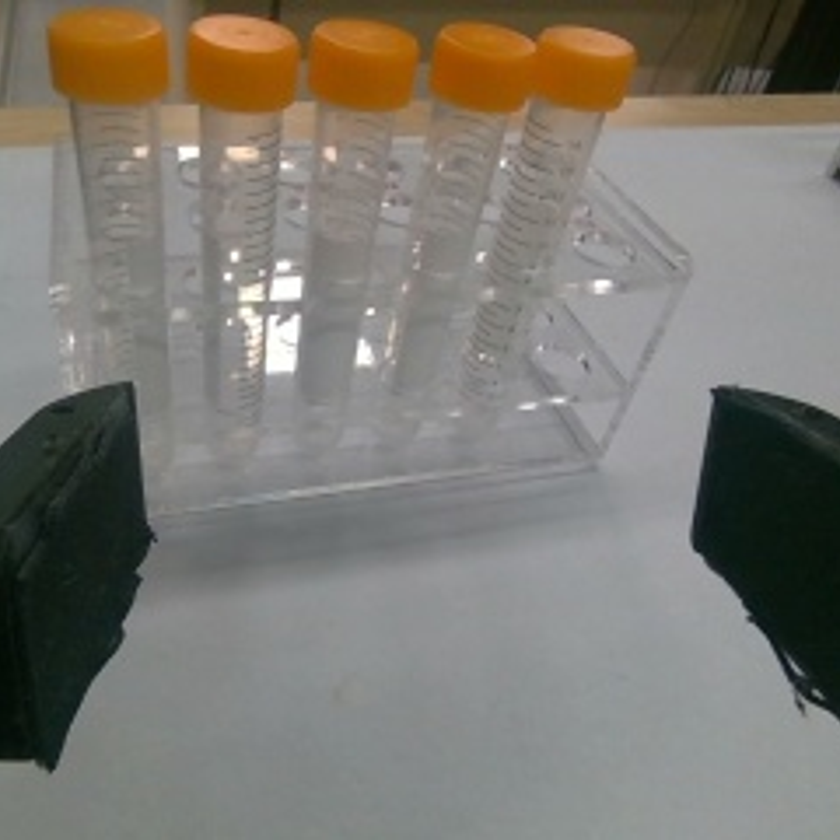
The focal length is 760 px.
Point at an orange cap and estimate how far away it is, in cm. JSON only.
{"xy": [110, 43], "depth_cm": 13.0}
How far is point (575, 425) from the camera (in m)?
0.25
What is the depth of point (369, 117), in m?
0.15
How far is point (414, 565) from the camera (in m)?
0.20
